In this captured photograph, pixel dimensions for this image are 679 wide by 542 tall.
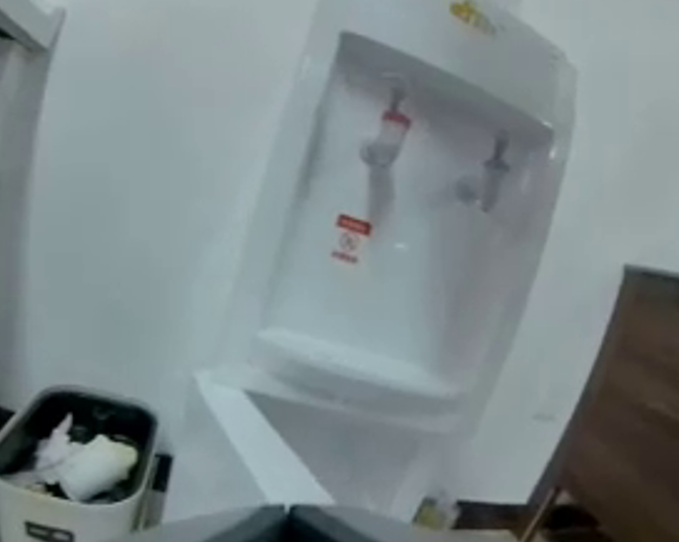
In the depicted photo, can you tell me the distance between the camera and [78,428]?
456mm

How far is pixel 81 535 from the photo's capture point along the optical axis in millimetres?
281

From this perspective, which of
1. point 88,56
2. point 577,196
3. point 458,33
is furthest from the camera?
point 577,196

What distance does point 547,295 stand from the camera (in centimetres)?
75.0

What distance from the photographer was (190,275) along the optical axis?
0.55 metres

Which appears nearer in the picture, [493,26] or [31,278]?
[493,26]

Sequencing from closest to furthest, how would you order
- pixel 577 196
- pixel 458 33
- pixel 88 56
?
pixel 458 33 → pixel 88 56 → pixel 577 196

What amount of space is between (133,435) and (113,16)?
667mm

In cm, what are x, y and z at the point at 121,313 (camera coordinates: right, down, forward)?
(-33.9, 6.1, 52.2)

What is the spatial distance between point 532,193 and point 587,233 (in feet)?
1.65

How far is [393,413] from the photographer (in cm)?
34.8

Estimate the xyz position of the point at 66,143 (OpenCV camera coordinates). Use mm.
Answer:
(-400, -206, 469)

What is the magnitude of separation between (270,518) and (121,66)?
62.4 centimetres

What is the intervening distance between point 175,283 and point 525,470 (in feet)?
2.96

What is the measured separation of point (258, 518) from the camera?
0.09 m

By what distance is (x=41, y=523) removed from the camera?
0.27 meters

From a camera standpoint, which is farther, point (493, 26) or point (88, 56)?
point (88, 56)

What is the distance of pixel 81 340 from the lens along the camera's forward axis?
50.8 cm

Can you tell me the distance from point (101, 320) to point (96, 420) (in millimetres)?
163

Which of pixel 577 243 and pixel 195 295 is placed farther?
pixel 577 243

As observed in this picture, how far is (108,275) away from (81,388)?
0.19 meters

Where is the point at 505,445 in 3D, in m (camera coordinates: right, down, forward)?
(0.388, 0.384, 0.785)

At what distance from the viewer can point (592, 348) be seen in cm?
82.0
